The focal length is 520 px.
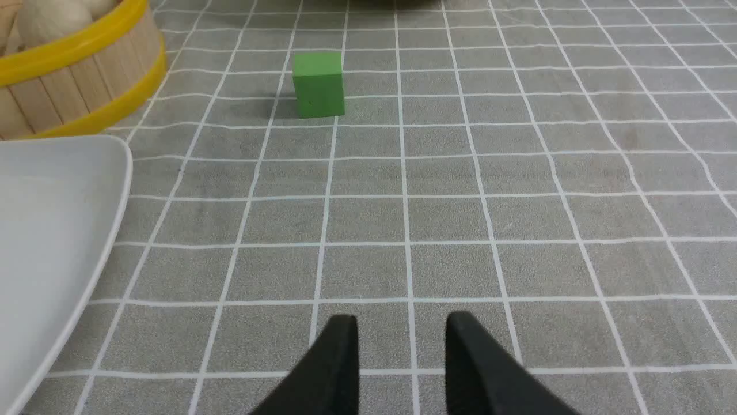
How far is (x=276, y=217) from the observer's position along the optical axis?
302 mm

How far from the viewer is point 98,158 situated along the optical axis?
314 millimetres

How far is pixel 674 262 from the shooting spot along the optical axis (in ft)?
0.899

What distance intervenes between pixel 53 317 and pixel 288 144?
0.560 feet

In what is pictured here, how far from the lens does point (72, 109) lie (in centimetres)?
34.9

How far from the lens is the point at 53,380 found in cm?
22.8

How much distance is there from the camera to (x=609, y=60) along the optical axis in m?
0.430

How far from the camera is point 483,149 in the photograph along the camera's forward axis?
1.137 feet

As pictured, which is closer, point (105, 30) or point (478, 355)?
point (478, 355)

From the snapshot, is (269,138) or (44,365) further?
(269,138)

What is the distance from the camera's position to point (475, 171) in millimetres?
331

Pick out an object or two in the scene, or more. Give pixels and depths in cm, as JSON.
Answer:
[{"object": "steamer", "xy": [75, 86], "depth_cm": 34.3}, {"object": "green cube", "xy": [318, 83], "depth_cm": 35.8}]

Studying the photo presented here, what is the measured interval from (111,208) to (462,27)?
1.114 feet

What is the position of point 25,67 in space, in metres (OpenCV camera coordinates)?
(-0.208, -0.088, 0.317)

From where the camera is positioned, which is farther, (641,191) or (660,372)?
(641,191)

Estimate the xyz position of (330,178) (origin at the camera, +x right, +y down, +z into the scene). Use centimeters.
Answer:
(-2.4, -2.1, 32.6)

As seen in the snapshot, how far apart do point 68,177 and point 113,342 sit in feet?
0.413

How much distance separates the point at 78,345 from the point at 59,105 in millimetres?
180
